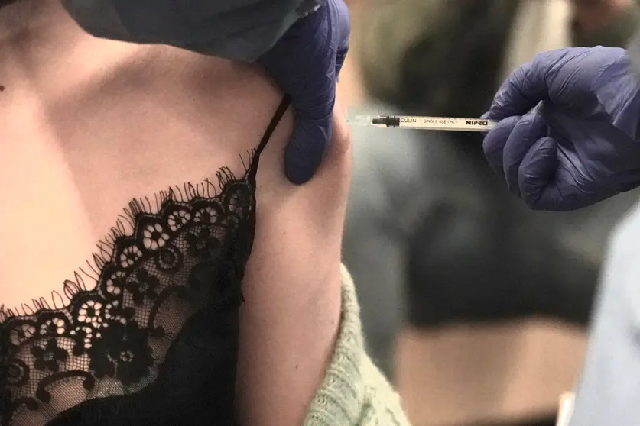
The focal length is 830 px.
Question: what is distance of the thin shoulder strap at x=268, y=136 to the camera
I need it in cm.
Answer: The camera is 37.2 centimetres from the thin shoulder strap at x=268, y=136.

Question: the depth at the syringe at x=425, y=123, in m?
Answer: Depth: 0.474 metres.

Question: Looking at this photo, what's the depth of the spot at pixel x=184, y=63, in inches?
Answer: About 14.4 inches.

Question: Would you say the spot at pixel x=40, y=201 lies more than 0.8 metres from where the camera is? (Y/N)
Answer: N

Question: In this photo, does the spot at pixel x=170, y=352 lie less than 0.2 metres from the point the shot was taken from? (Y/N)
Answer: N

